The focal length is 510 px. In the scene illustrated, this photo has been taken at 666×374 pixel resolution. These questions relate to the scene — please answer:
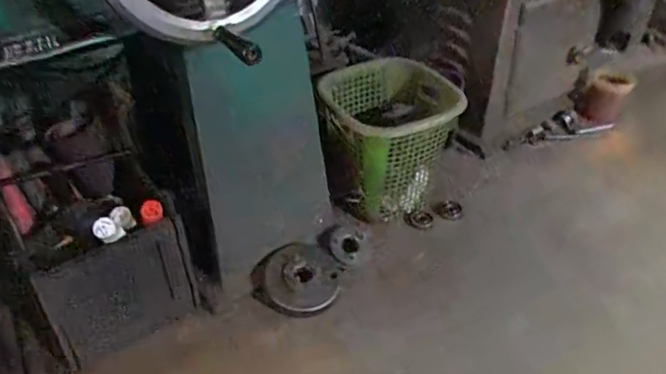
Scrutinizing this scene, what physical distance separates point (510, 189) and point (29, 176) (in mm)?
954

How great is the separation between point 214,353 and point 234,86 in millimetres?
490

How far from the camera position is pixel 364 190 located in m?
1.079

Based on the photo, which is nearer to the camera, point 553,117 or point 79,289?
point 79,289

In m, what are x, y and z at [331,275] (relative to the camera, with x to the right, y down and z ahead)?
(-0.002, 0.171, 0.984)

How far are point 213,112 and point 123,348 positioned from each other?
0.469m

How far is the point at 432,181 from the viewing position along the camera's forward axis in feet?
3.621

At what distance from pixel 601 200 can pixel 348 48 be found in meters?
0.759

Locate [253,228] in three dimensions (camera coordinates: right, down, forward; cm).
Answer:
(-16.0, 8.4, 103.2)

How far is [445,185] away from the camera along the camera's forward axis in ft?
3.655

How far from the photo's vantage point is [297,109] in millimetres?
888

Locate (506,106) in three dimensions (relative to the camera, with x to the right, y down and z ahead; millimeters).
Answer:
(466, -216, 1377)

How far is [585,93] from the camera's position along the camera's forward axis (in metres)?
1.370

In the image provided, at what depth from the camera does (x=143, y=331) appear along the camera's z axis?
3.125 feet

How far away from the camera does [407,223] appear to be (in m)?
1.139

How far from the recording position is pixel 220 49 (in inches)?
26.93

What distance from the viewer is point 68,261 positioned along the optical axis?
90.5 centimetres

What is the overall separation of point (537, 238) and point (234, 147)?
2.134 ft

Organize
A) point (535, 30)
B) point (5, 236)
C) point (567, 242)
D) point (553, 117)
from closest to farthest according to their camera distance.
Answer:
1. point (5, 236)
2. point (567, 242)
3. point (535, 30)
4. point (553, 117)

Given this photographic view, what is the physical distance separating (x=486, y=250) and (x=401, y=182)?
0.758 feet

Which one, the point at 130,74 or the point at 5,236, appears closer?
the point at 130,74

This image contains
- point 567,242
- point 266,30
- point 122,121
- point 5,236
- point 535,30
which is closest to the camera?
point 266,30
